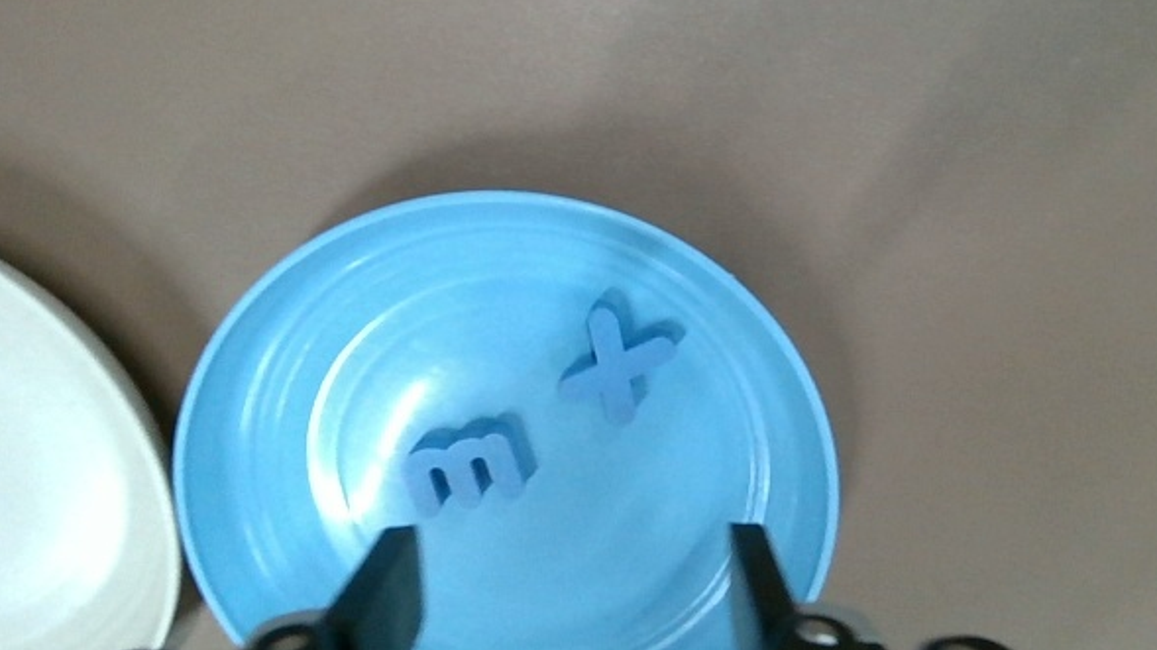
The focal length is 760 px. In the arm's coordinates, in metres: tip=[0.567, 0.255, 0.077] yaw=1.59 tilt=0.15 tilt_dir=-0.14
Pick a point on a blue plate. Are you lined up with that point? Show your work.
Blue plate: pixel (523, 376)
Where the gripper would land: (593, 402)
Gap right in the image ≈ -0.022 m
Gap up in the image ≈ 0.008 m
Image right, in the arm's axes = (cos(yaw), sin(yaw)) = (cos(1.59), sin(1.59)) = (-0.019, 1.000)
Image up, in the arm's axes = (-sin(yaw), cos(yaw)) = (-1.000, -0.019)
Move = gap right × image right + gap up × image up = -0.022 × (-0.019, 1.000) + 0.008 × (-1.000, -0.019) = (-0.008, -0.022) m
Goal = tip + move = (0.567, 0.255) + (-0.008, -0.022) = (0.559, 0.233) m
Length of the move = √((-0.008)² + (-0.022)²) = 0.023 m
Lined up (within 0.02 m)? 0.023 ≥ 0.02, so no
